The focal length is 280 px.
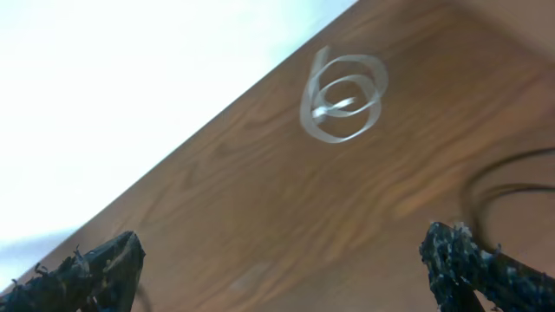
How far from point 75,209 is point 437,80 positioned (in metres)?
0.739

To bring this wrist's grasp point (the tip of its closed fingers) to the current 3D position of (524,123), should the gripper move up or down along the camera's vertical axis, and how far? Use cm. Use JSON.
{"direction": "up", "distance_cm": 7.3}

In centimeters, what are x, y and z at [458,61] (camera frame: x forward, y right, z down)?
(40.1, 26.4, -13.4)

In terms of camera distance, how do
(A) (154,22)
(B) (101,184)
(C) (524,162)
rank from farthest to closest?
1. (B) (101,184)
2. (A) (154,22)
3. (C) (524,162)

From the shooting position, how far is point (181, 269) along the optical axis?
1.648 ft

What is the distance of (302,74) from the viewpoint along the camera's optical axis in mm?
519

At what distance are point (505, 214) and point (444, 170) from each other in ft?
0.261

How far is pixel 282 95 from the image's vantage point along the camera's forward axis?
52.4 centimetres

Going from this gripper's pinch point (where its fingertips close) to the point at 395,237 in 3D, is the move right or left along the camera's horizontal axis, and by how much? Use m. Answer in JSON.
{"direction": "right", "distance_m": 0.159}

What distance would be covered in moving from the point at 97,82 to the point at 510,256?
0.584 metres

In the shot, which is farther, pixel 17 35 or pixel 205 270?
pixel 205 270

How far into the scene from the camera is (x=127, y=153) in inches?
21.90

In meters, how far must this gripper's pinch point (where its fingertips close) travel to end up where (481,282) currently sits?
0.058

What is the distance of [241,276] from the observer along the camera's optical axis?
447 mm

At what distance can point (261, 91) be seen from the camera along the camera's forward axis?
1.805 feet

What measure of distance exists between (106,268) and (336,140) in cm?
40.2

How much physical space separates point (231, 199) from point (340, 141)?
0.707ft

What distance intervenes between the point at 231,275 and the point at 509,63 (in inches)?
19.83

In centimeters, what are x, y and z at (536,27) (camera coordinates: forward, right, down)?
(35.0, 32.8, -16.0)

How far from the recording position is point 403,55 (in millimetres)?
442

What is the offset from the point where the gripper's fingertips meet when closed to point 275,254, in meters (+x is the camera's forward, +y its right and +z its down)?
(0.339, 0.001, 0.119)

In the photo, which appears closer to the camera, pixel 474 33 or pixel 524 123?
pixel 524 123

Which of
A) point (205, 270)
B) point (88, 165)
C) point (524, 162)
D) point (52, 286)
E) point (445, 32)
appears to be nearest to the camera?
point (52, 286)

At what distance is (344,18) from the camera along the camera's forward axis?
0.516 meters

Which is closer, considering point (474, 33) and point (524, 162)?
point (524, 162)

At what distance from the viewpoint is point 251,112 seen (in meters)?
0.544

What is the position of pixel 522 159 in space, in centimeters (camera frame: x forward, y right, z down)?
(33.3, 29.6, 0.6)
